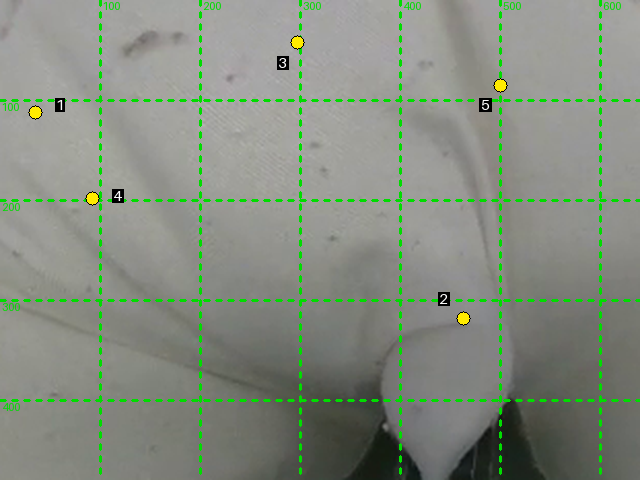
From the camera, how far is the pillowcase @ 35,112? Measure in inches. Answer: 4.6
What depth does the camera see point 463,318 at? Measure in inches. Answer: 4.3
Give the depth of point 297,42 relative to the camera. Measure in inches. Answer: 4.3
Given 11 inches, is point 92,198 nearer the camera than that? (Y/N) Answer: Y.
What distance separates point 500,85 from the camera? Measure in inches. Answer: 4.2
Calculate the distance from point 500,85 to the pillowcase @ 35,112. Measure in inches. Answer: 2.2
